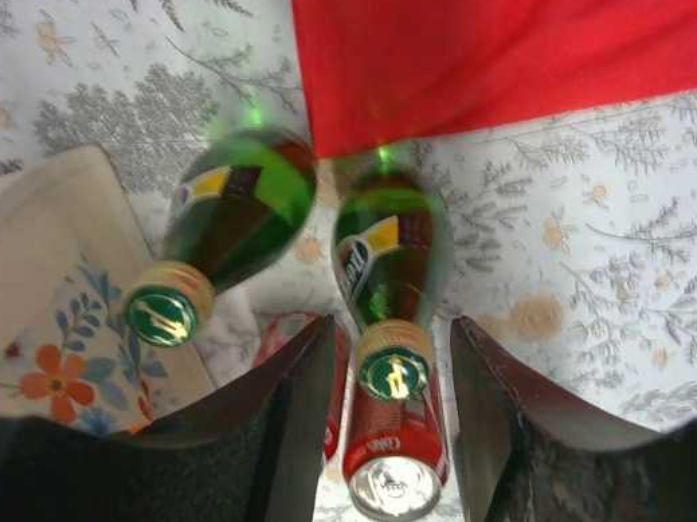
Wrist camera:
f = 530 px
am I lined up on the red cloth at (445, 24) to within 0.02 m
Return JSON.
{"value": false}

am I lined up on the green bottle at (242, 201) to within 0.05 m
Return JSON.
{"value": false}

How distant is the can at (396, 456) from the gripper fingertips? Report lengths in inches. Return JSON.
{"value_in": 7.0}

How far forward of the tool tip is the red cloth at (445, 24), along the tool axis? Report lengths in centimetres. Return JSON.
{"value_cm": 20.6}

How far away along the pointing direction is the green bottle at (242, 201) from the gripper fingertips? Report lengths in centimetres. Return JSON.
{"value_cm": 8.0}

